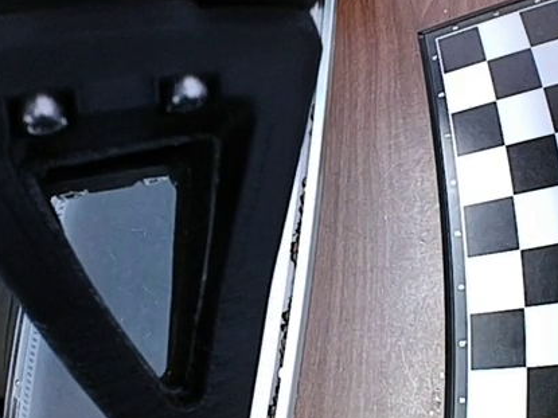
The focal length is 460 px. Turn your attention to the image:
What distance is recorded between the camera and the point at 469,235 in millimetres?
245

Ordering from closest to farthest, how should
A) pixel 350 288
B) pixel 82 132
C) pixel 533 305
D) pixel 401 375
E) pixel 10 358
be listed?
1. pixel 82 132
2. pixel 533 305
3. pixel 401 375
4. pixel 350 288
5. pixel 10 358

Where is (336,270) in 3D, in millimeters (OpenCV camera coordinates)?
(40, 43, 316)

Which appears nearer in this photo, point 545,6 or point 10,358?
point 545,6

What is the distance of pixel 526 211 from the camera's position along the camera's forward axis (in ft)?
0.744

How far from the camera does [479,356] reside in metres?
0.221

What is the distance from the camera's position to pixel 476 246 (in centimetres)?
24.1

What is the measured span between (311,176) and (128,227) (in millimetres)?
246

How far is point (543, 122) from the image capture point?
0.232 m

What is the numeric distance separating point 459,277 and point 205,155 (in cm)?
20.8

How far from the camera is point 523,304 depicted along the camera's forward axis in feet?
0.703

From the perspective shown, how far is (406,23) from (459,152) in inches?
5.37

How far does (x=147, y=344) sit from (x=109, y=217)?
0.189m

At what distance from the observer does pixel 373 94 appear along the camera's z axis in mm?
340

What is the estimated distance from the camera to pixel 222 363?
7.0 cm

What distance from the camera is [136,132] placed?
6.4 cm

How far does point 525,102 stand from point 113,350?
26.4 cm

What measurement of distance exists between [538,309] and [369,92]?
0.207 meters

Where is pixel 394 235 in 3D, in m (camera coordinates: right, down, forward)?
(0.076, 0.018, 0.295)

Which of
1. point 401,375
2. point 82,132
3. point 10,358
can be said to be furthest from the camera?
point 10,358

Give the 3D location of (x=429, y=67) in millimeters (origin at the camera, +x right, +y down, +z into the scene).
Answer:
(105, -97, 294)

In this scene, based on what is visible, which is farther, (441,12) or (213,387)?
(441,12)
